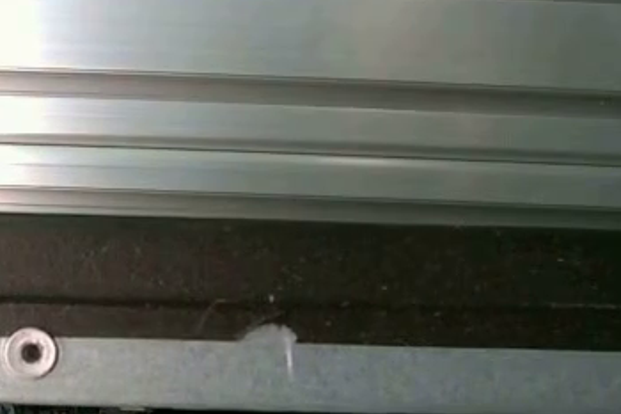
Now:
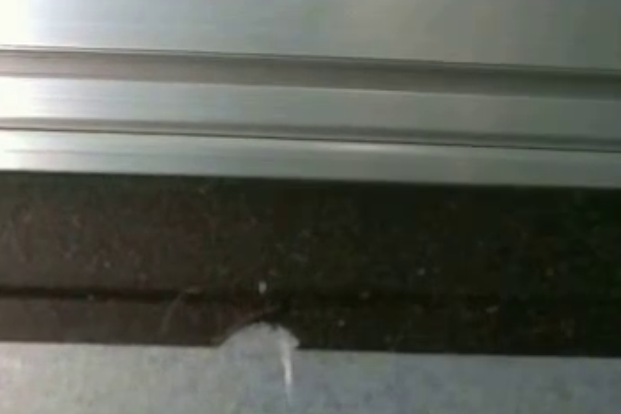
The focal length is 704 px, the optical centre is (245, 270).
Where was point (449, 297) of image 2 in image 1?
[406, 306]
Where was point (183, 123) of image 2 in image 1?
[193, 138]
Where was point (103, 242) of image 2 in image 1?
[158, 266]
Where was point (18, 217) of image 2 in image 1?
[97, 248]
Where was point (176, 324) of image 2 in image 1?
[209, 325]
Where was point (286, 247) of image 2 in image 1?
[289, 270]
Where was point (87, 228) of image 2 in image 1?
[146, 256]
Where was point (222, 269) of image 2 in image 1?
[243, 285]
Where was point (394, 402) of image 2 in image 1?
[367, 381]
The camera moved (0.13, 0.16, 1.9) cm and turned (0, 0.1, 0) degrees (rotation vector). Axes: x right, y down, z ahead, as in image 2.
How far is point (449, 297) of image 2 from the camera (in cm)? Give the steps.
In image 1: (406, 306)
Lens distortion: small
With the camera's turn undone = (406, 306) rotated by (0, -0.1, 0) degrees = (405, 306)
Disparity in x = 405 - 449 = -44 px
Pixels from centre = 405 - 245 = 160 px
Depth = (focal length * move right - pixels from centre * move ahead) / disparity = (704 * 0.13 - 160 * 1.9) / (-44) = (91.52 - 304) / (-44) = -212.48 / (-44) = 4.8 cm
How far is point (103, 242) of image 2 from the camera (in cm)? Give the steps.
In image 1: (158, 266)
Lens distortion: small
With the camera's turn undone = (158, 266) rotated by (0, -0.1, 0) degrees = (157, 266)
Disparity in x = 157 - 103 = 54 px
Pixels from centre = 157 - 245 = -88 px
Depth = (focal length * move right - pixels from centre * move ahead) / disparity = (704 * 0.13 - (-88) * 1.9) / 54 = (91.52 - (-167.2)) / 54 = 258.72 / 54 = 4.8 cm
